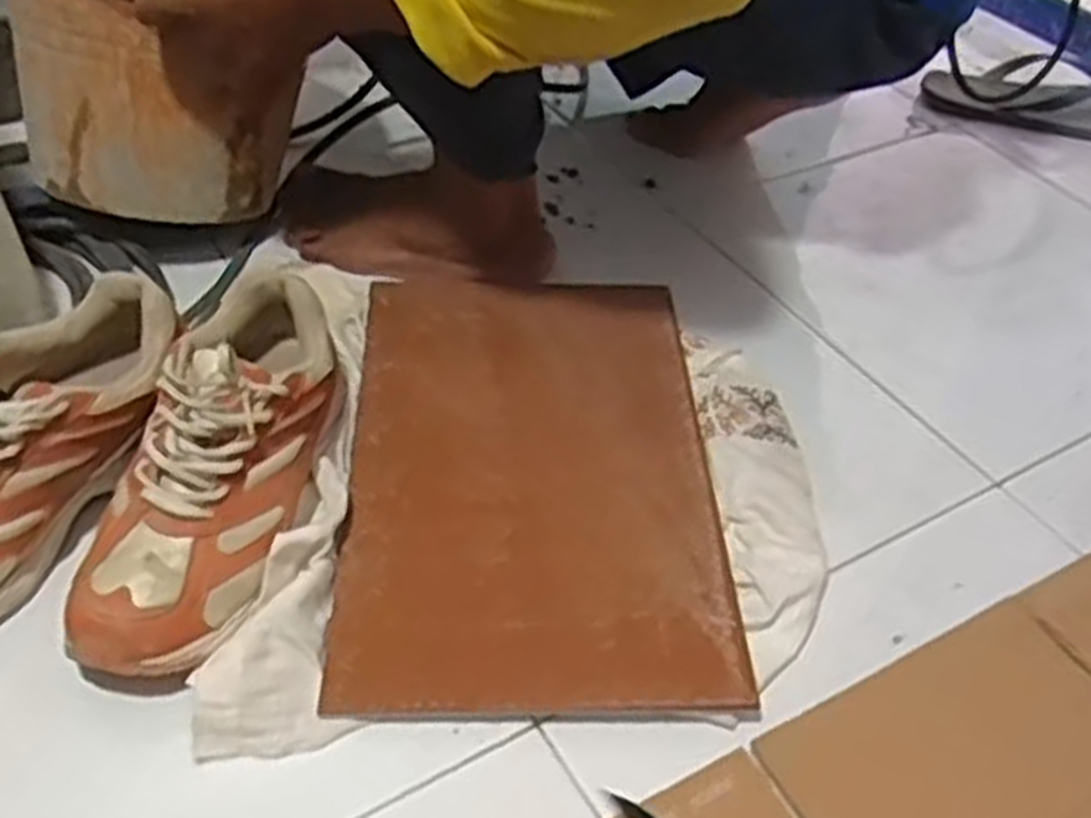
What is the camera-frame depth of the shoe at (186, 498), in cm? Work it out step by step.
Opposite edges: (289, 270), (119, 678)
Real size across the line of sight ≈ 26.8 cm
Size in the image = √((289 - 119)² + (678 - 270)²) = 442 px
Focal length ≈ 1070 px
Depth = focal length · real size / size in the image = 1070 · 26.8 / 442 = 64.9 cm
